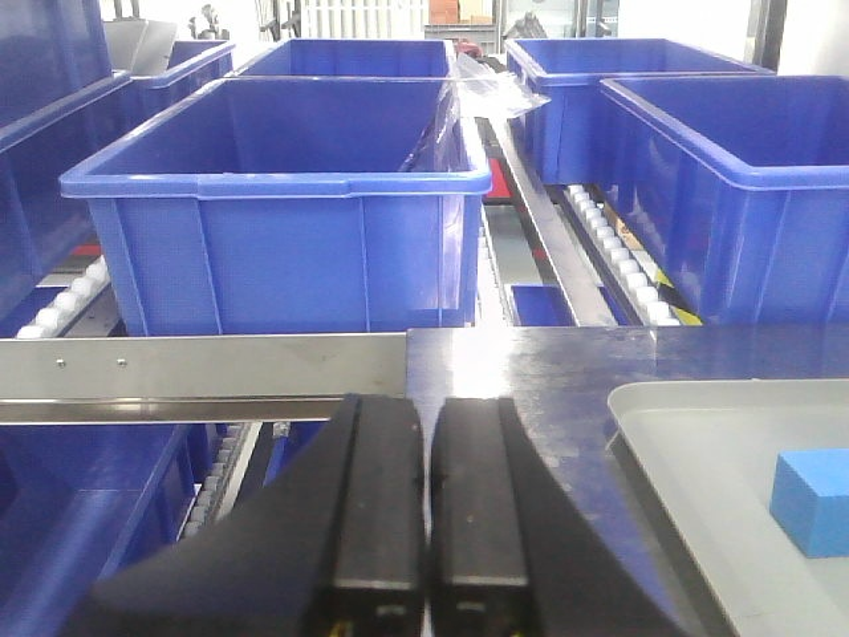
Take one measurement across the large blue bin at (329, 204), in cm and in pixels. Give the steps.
Physical size ≈ 31.7 cm
Edge pixels: (91, 209), (479, 201)
Size in the image = √((479 − 91)² + (209 − 201)²) = 388 px
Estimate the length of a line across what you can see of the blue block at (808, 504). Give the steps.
Physical size ≈ 4.9 cm
Edge pixels: (808, 450), (808, 558)
Size in the image = 558 − 450 = 108 px
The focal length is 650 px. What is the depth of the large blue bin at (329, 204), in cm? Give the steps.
Depth = focal length × physical size ÷ size in the image = 650 × 31.7 ÷ 388 = 53.1 cm
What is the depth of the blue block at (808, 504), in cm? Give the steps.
Depth = focal length × physical size ÷ size in the image = 650 × 4.9 ÷ 108 = 29.5 cm
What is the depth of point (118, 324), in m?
0.610
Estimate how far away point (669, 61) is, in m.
1.254
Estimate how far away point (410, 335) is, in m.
0.559
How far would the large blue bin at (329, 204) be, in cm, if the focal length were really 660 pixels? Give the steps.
Depth = focal length × physical size ÷ size in the image = 660 × 31.7 ÷ 388 = 53.9 cm
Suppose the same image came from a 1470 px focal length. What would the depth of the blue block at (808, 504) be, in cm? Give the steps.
Depth = focal length × physical size ÷ size in the image = 1470 × 4.9 ÷ 108 = 66.7 cm
